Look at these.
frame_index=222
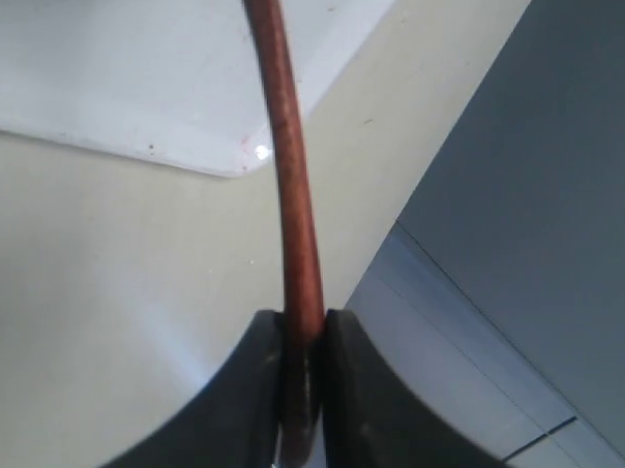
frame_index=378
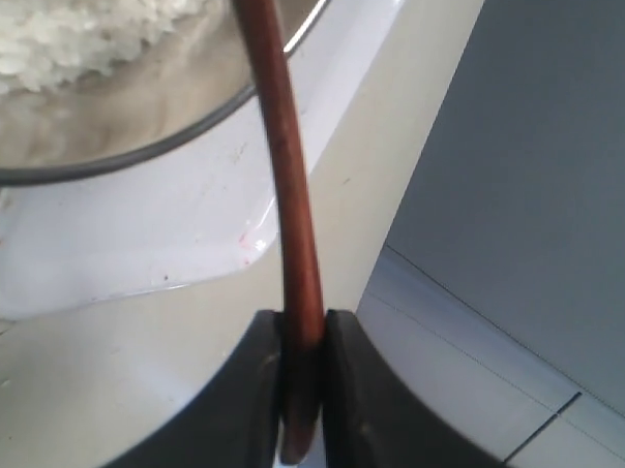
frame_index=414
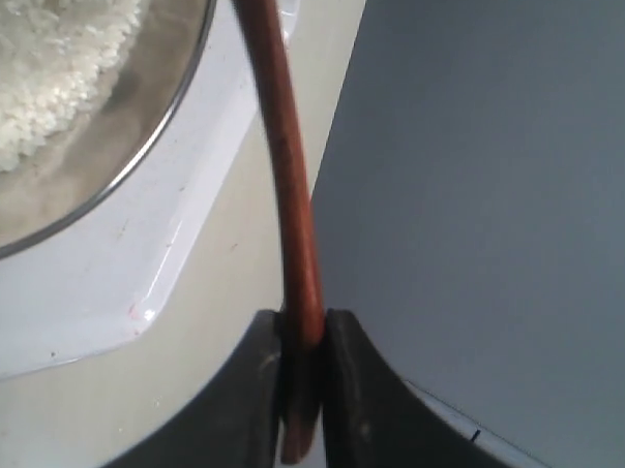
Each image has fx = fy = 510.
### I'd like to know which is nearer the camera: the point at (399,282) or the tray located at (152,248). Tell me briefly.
Looks like the tray located at (152,248).

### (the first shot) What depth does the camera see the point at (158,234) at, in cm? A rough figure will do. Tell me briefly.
About 30 centimeters.

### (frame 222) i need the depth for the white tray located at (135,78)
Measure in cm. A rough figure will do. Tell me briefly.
Looks like 21 centimeters.

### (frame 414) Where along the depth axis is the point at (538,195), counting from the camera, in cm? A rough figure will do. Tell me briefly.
Roughly 78 centimeters.

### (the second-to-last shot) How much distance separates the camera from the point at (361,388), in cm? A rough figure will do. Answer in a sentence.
The point at (361,388) sits about 8 centimeters away.

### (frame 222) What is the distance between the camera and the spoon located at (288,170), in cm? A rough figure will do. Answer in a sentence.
Its depth is about 10 centimeters.

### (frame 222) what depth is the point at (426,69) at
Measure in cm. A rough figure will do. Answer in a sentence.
That's 40 centimeters.

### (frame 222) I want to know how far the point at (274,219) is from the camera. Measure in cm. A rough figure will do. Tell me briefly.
About 40 centimeters.

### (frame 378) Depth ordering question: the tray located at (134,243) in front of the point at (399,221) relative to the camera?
Yes

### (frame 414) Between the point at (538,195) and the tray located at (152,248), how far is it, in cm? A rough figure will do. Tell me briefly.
Estimated: 64 centimeters.

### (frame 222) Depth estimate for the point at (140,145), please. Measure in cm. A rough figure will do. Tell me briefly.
About 23 centimeters.

